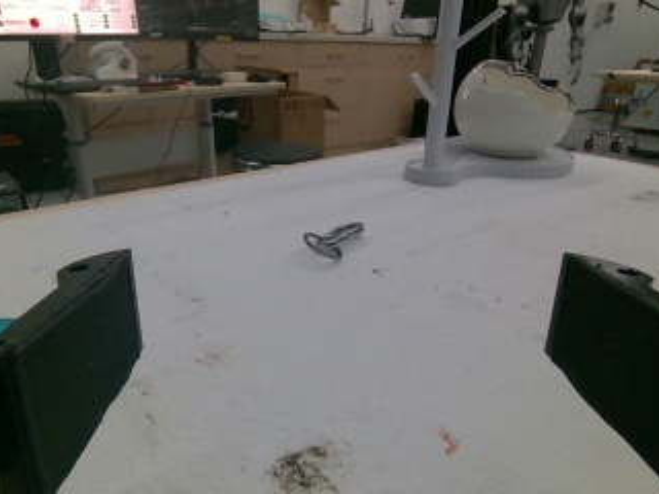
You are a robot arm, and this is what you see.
Q: Which is nearer to the camera, would you say: the spot at pixel (618,25) or the spot at pixel (274,373)?
A: The spot at pixel (274,373) is in front.
Q: Is it the spot at pixel (423,365) or the spot at pixel (470,427) that's closer to the camera?
A: The spot at pixel (470,427) is nearer.
Q: From where the camera sits, does the spot at pixel (408,457) lie nearer than the spot at pixel (314,383)?
A: yep
